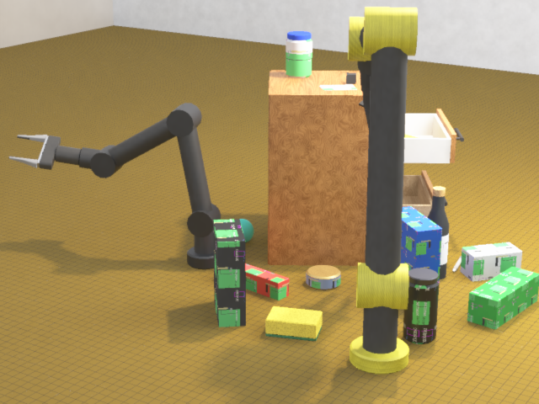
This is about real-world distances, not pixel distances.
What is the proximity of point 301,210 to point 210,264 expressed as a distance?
0.888 feet

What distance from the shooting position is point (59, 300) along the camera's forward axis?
2.466 metres

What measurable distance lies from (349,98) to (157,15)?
12.377ft

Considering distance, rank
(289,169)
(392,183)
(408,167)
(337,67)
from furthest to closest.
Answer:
(337,67), (408,167), (289,169), (392,183)

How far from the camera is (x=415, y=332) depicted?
88.38 inches

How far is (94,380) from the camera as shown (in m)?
2.100

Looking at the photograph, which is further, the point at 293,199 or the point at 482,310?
the point at 293,199

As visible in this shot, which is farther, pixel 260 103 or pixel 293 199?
pixel 260 103

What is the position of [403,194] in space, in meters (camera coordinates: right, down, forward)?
(0.375, -0.022, 2.904)

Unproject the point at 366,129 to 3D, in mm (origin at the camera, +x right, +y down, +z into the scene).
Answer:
(240, -180, 2566)

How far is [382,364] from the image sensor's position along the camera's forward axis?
2.116 meters

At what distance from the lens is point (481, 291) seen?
2354 mm

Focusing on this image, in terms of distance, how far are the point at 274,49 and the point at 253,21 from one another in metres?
0.285

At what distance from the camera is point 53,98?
4455mm

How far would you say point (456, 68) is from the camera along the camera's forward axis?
5.112 m

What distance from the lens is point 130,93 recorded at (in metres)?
4.554

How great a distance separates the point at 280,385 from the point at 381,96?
609 mm
